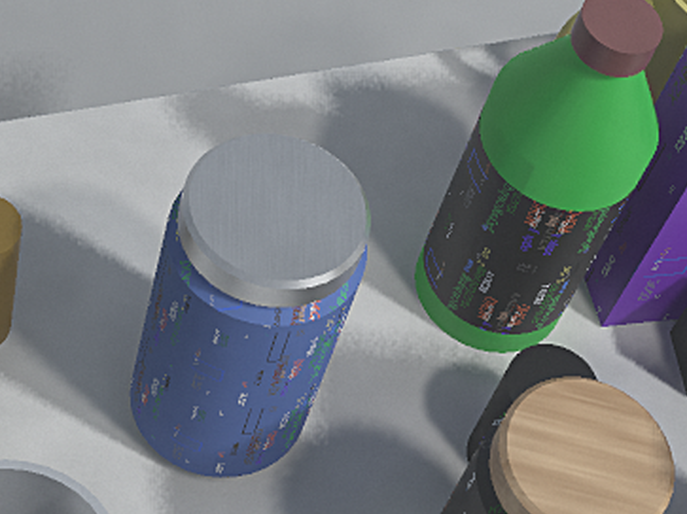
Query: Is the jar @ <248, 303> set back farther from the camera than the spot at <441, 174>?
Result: no
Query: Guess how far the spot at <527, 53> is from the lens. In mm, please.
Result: 651 millimetres
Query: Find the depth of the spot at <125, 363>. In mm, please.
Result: 695 millimetres
